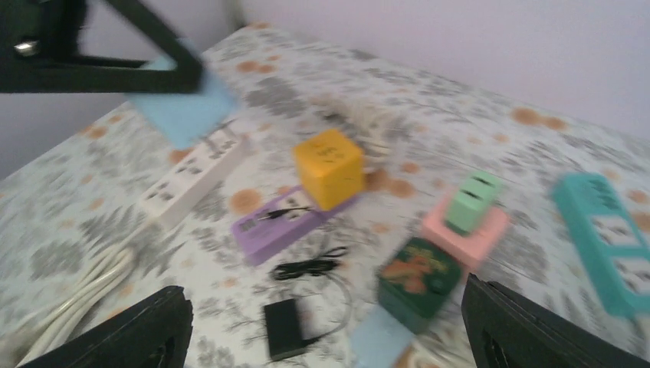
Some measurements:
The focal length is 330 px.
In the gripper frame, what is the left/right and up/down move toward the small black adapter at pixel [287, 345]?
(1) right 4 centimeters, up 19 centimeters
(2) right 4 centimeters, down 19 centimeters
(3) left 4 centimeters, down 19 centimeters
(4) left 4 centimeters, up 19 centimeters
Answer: (3)
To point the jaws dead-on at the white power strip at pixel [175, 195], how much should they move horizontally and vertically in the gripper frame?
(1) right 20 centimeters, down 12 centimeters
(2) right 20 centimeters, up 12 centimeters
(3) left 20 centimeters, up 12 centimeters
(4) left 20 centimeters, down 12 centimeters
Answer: (4)
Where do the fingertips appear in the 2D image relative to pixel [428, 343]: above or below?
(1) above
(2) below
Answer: (1)
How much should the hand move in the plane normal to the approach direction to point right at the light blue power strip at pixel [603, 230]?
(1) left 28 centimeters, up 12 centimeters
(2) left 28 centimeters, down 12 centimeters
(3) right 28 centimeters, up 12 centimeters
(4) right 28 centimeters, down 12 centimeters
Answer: (4)
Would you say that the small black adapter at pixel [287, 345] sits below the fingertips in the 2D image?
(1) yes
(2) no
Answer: (1)
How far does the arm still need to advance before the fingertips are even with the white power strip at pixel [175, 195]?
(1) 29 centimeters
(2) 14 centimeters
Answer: (1)
